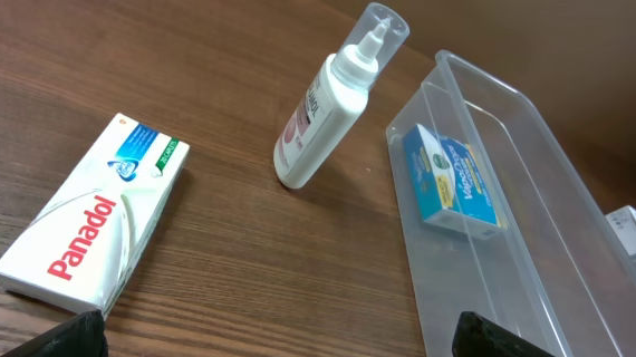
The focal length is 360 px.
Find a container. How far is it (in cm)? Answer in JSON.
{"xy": [512, 268], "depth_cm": 21.9}
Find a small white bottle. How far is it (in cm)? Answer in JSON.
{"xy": [334, 102], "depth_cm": 23.2}
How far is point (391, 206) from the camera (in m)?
0.34
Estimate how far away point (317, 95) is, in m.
0.24
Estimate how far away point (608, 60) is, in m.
0.61
